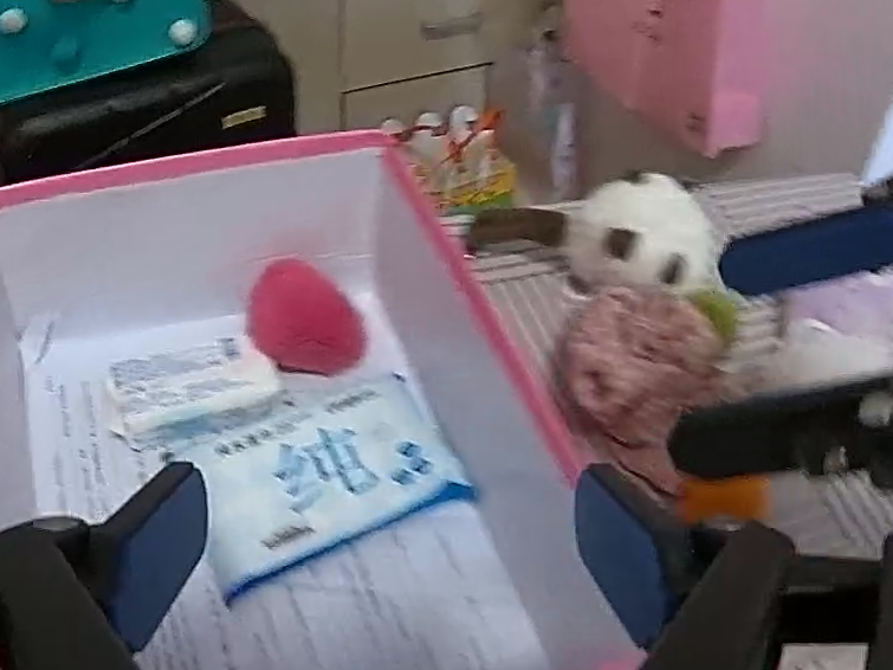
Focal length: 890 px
If one sentence says the white plush toy is not left of centre and another says the white plush toy is not right of centre, which sentence is correct, the second or the first?
[A] the second [B] the first
B

Were this image turned on its side counterclockwise, would the white plush toy be shown above or below the small white tissue pack near (198, 381)?
[A] below [B] above
B

Between the blue-and-white tissue pack near (338, 490) and the small white tissue pack near (198, 381), which has the larger pixel column number, counting from the image's left edge: the small white tissue pack near (198, 381) or the blue-and-white tissue pack near (338, 490)?
[A] the blue-and-white tissue pack [B] the small white tissue pack
A

If y coordinates were measured upward from the bottom edge of the photo, which of the white plush toy or the blue-and-white tissue pack near (338, 490) would have the larger y?
[A] the blue-and-white tissue pack [B] the white plush toy
B

